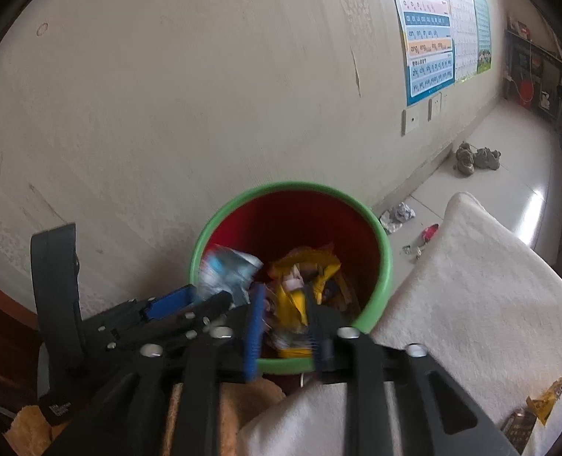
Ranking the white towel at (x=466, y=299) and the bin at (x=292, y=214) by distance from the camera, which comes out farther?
the bin

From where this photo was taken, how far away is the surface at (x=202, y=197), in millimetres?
377 millimetres

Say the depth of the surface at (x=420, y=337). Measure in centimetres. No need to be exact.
17 centimetres

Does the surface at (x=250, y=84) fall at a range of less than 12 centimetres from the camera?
no

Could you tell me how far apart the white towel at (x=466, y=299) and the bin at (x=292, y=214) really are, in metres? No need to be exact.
0.27 metres

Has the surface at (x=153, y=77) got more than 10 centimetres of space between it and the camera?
yes

